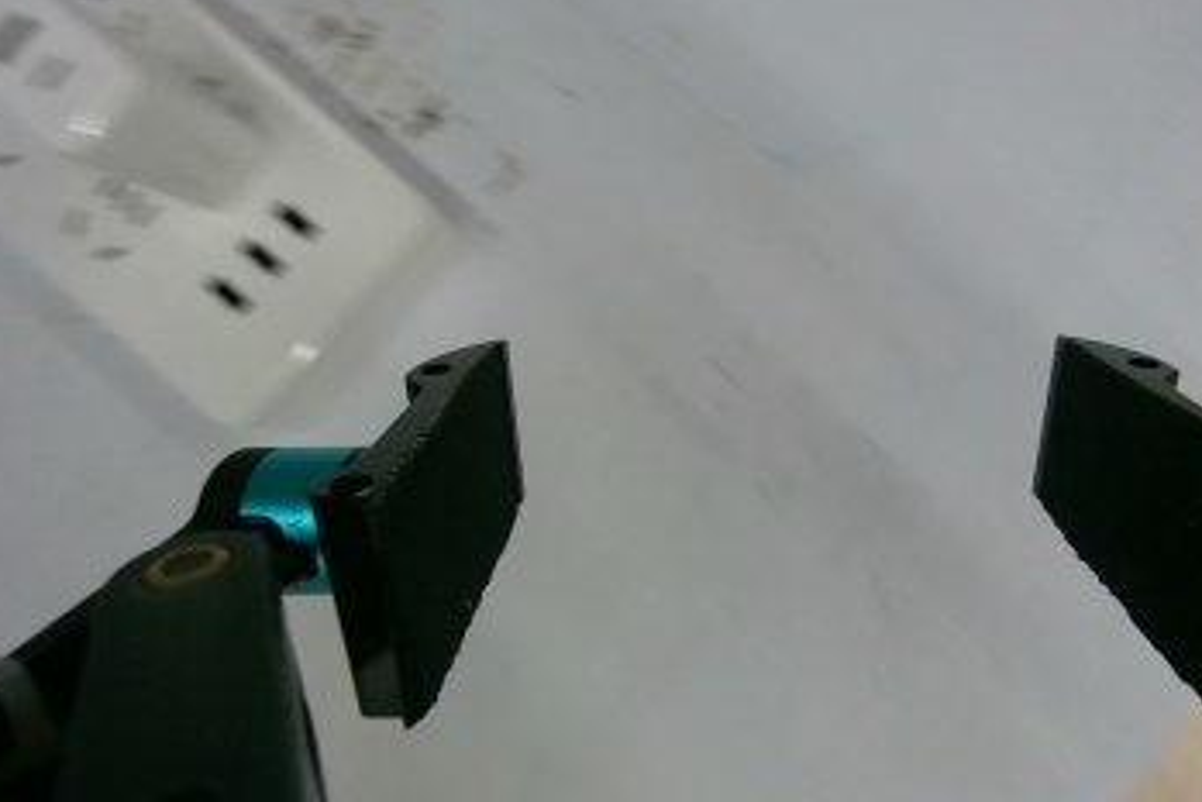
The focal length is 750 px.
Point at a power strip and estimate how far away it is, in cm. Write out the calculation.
Position in the image: (215, 204)
Edge pixels: (60, 287), (274, 34)
Apparent size = √((274 - 60)² + (287 - 34)²) = 331 px
Actual size ≈ 10.5 cm
Distance from the camera = focal length × actual size / apparent size = 750 × 10.5 / 331 = 23.8 cm
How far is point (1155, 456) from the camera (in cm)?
8.5
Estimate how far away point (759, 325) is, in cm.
24.8
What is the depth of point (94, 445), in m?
0.239
